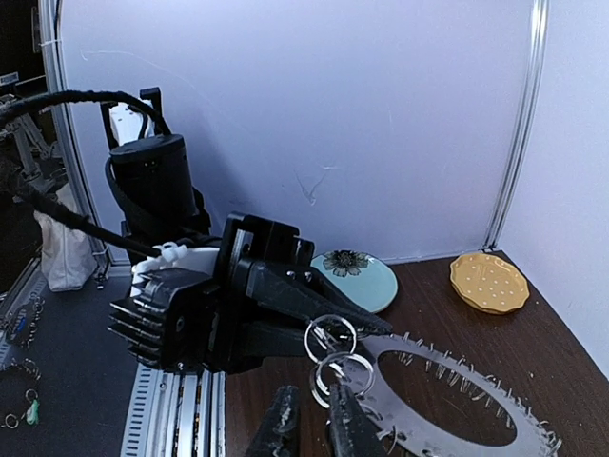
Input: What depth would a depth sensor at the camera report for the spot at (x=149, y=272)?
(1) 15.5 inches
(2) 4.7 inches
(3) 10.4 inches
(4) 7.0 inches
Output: 2
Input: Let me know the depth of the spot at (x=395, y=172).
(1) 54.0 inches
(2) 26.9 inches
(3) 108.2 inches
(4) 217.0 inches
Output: 2
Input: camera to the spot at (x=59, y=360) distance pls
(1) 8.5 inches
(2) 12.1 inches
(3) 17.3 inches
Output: 3
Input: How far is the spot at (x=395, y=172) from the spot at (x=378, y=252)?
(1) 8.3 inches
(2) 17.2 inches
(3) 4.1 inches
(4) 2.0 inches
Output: 1
